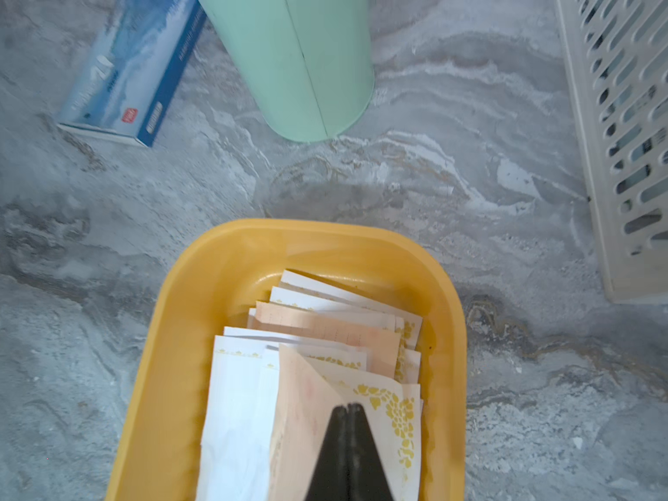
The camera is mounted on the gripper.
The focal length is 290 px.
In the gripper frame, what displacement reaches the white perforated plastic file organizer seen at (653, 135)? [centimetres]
right: 16.5, up: 7.2 and forward: 10.8
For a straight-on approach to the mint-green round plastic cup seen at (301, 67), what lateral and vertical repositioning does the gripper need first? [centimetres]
left: 3.3 and up: 10.6
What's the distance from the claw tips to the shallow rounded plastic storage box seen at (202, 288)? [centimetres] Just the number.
13.1
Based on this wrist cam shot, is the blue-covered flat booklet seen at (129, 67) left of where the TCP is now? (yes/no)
yes
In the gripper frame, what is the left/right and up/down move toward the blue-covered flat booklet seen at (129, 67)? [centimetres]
left: 22.0 and up: 11.6
